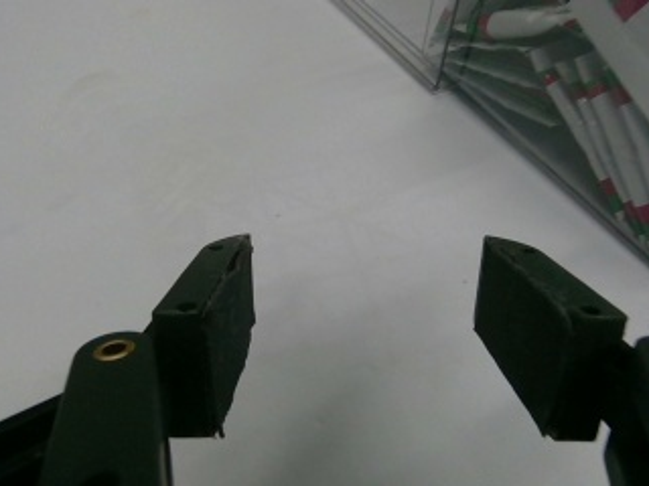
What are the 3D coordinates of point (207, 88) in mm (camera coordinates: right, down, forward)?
(-60, -80, 225)

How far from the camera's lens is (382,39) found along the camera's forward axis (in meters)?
0.25

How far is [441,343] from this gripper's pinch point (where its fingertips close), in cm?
5.2

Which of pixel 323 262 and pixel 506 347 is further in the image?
pixel 323 262

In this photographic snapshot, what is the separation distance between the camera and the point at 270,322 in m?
0.15

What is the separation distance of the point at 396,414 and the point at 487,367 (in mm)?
34

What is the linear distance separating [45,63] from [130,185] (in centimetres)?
11.1

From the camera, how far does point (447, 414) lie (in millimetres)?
133

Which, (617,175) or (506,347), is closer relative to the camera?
(506,347)

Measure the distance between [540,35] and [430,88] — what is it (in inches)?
2.42

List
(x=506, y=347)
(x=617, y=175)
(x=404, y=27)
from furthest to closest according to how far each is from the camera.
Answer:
(x=404, y=27)
(x=617, y=175)
(x=506, y=347)

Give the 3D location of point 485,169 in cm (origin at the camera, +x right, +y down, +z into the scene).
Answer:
(7.2, -3.3, 19.5)

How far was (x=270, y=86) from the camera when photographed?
0.746ft

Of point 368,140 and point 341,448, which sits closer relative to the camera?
point 341,448

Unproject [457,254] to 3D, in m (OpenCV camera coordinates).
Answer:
(0.051, 0.004, 0.169)

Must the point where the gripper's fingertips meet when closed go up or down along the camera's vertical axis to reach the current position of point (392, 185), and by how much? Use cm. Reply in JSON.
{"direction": "up", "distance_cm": 3.2}

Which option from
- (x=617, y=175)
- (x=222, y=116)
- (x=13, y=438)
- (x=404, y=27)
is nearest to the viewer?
(x=13, y=438)

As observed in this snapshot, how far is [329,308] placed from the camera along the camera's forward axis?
0.506ft

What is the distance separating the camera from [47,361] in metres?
0.14

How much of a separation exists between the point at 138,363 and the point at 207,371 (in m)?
0.01

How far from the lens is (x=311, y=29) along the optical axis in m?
0.26

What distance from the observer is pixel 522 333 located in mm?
82

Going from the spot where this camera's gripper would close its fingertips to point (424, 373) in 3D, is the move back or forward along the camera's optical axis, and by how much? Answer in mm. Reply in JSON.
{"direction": "forward", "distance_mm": 27}

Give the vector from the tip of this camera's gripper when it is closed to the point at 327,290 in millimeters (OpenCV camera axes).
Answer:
(-8, 10, 45)

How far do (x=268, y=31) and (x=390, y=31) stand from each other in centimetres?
7.1

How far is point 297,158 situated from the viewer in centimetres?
19.7

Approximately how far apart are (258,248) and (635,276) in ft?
0.47
